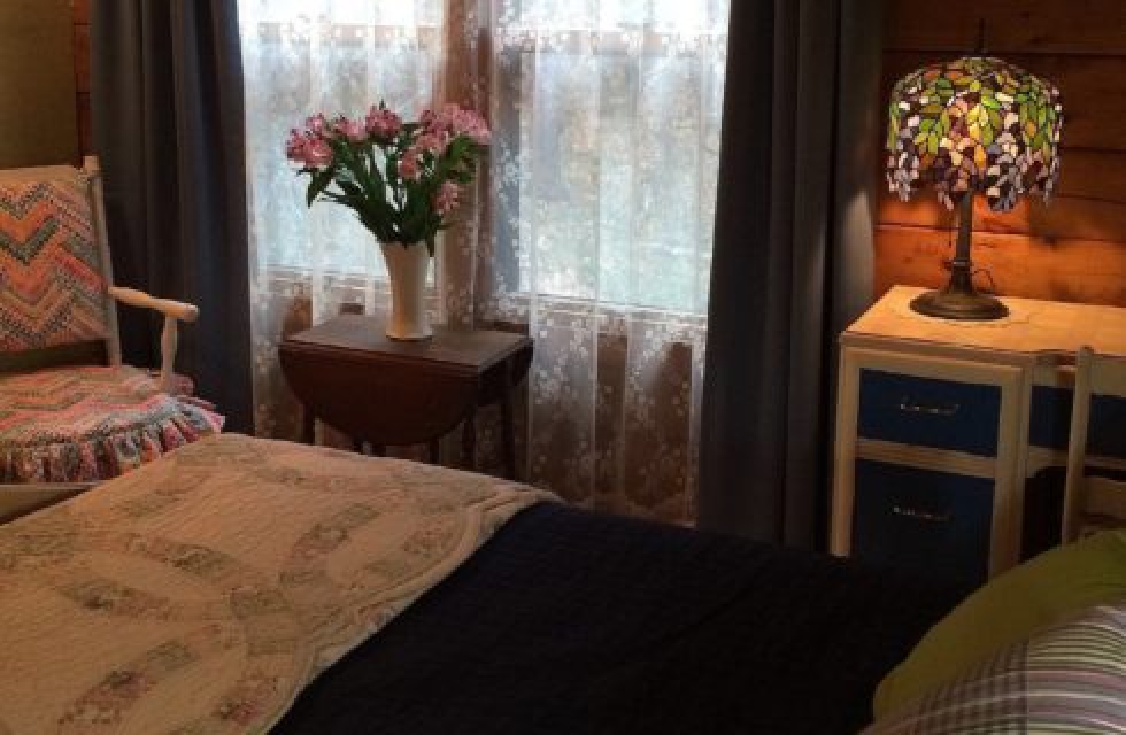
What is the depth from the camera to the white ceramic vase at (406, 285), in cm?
311.9
